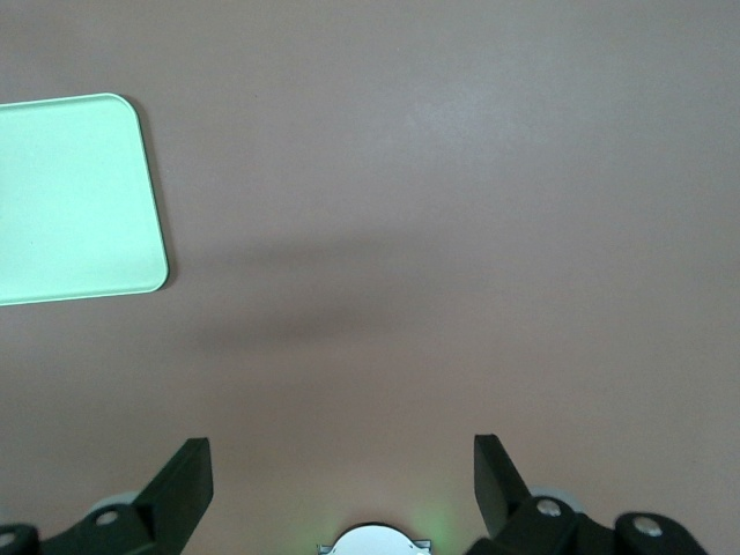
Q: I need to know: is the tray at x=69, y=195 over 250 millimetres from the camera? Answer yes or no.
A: Yes.
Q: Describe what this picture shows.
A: A robot gripper's black fingers reach in from the bottom over a plain greyish-brown surface, with a mint-green tray partly in view on the left.
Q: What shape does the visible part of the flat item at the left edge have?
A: Rectangular with rounded corners
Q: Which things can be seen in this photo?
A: A mint-green tray, two black gripper fingers and a rounded white part between them are in view on a plain greyish-brown surface.
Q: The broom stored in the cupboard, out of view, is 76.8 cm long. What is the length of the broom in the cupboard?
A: The broom is 76.8 cm long.
